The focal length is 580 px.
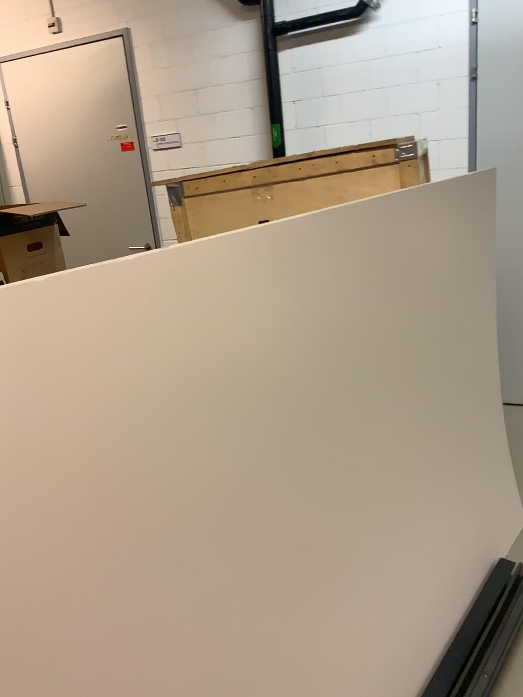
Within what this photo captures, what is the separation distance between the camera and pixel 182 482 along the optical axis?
1.11m

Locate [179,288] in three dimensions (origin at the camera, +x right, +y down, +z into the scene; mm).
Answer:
(-151, -98, 1086)

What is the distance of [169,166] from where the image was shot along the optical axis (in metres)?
3.74

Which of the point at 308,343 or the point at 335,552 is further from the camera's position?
the point at 335,552

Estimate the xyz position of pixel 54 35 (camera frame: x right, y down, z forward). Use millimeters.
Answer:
(-1340, -1990, 3760)

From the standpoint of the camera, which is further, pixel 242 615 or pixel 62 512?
pixel 242 615

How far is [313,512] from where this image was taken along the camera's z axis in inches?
55.0

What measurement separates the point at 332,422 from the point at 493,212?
127 cm

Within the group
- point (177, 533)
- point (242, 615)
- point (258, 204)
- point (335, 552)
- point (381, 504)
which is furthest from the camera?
point (258, 204)

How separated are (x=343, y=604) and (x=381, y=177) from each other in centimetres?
120

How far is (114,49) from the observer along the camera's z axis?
3.61 m

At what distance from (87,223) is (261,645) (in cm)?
340

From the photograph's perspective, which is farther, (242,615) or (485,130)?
(485,130)

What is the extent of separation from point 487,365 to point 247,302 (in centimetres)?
129

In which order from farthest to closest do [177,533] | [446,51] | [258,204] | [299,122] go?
[299,122]
[446,51]
[258,204]
[177,533]

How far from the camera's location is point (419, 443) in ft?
5.85

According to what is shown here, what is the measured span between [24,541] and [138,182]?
129 inches

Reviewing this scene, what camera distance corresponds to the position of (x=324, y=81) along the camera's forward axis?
10.5 feet

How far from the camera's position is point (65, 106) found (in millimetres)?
3887

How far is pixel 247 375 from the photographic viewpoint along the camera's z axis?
1226 mm

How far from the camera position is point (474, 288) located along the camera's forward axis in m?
2.03

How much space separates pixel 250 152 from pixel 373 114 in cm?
76

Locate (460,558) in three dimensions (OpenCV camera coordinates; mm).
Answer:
(670, 728, 1934)
